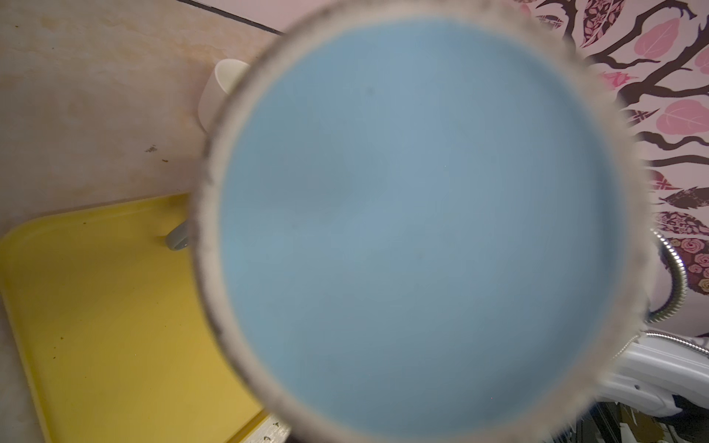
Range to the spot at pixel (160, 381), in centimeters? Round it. 24 cm.
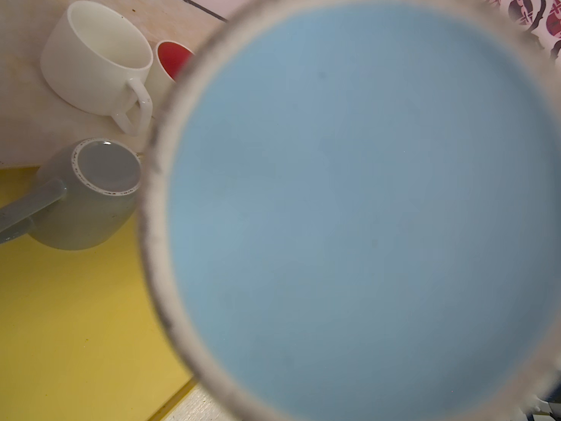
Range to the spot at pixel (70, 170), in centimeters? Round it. 22 cm.
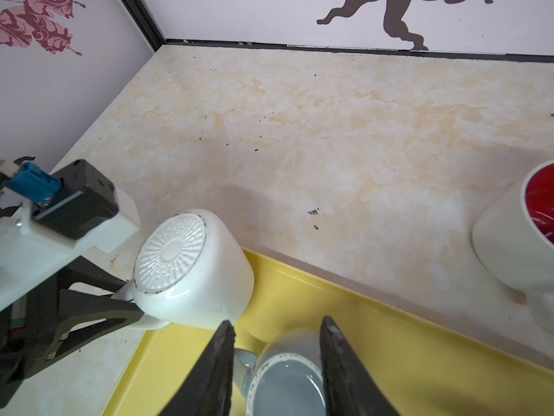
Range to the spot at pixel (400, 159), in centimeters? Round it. 29 cm.
